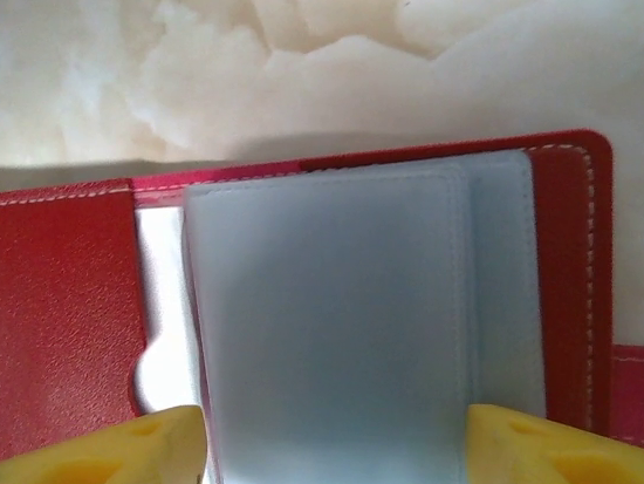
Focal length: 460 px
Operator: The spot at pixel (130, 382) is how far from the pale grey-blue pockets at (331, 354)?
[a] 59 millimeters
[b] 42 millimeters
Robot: a
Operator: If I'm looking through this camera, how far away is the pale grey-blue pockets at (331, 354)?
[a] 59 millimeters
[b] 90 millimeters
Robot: b
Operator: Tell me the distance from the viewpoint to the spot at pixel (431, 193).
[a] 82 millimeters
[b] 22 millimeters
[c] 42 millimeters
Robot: a
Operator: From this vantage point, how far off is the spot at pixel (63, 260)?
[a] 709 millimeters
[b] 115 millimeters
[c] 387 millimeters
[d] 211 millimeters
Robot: b
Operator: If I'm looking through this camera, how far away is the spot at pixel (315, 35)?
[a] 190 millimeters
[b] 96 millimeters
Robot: b
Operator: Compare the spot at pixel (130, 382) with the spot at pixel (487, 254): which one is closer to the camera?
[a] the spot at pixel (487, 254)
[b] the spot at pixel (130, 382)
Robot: a
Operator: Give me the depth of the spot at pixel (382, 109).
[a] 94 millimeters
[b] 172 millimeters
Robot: a
